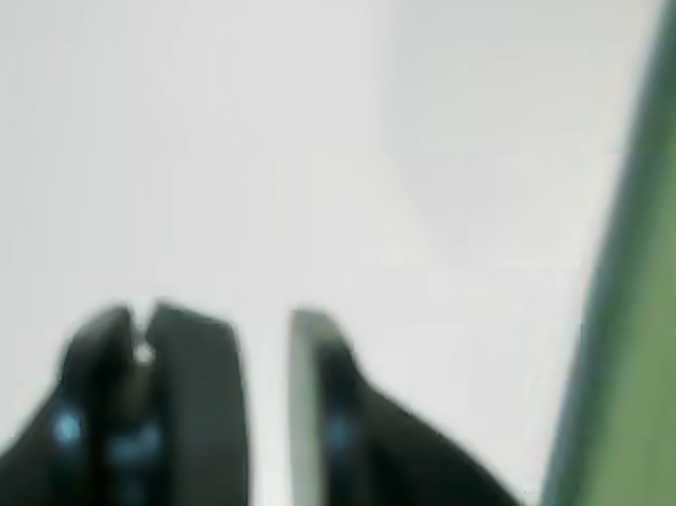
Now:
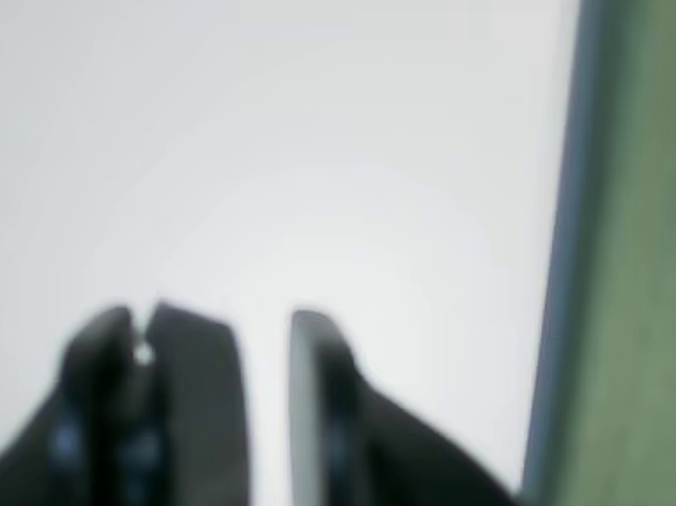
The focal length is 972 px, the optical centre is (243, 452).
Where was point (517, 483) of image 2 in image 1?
out of view
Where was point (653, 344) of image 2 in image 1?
out of view
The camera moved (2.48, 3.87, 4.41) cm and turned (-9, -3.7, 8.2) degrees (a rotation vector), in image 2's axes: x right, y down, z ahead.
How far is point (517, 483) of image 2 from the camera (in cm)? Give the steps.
Same point in image 1: out of view, so can't triangulate
Depth by eye ≈ 22.8 cm
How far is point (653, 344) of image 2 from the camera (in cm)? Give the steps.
Same point in image 1: out of view, so can't triangulate
Depth by eye ≈ 23.1 cm
